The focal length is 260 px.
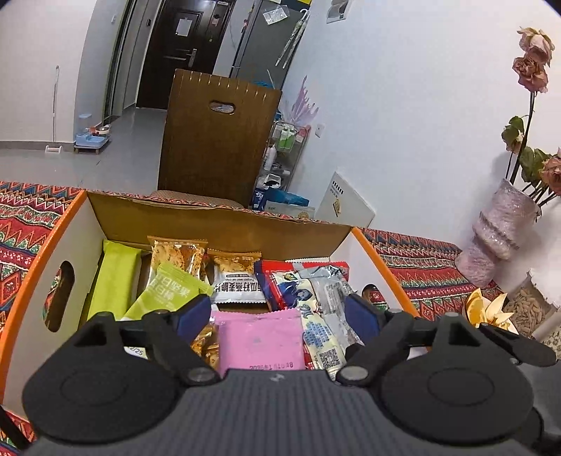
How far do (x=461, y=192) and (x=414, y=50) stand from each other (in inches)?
25.79

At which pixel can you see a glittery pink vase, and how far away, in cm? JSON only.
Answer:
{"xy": [497, 230], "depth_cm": 38.8}

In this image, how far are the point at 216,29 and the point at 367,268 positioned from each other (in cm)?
424.8

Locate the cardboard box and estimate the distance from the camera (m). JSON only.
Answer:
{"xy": [217, 218], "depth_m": 0.263}

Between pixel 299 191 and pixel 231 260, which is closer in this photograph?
pixel 231 260

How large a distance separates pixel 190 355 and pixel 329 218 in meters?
1.272

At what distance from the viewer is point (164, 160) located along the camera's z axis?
2.654 ft

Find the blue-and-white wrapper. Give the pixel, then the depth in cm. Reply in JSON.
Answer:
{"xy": [318, 332], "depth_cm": 19.6}

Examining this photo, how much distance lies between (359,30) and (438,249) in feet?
4.548

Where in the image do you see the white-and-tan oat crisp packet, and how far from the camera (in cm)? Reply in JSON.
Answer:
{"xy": [236, 280], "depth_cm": 23.8}

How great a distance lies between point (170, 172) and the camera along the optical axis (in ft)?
2.742

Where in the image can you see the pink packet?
(260,338)

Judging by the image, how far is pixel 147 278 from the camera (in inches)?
9.02

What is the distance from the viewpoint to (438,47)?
66.2 cm

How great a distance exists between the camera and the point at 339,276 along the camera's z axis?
0.232 m

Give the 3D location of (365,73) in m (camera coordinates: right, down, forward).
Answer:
(0.445, -0.819, 1.109)

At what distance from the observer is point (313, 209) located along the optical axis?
1.489 metres

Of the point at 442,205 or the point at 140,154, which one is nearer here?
the point at 442,205

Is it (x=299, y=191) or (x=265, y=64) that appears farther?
(x=265, y=64)

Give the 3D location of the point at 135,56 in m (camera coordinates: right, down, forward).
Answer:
(-2.004, -2.474, 2.622)

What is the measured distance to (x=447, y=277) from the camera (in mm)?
434

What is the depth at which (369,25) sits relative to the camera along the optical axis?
41.28 inches
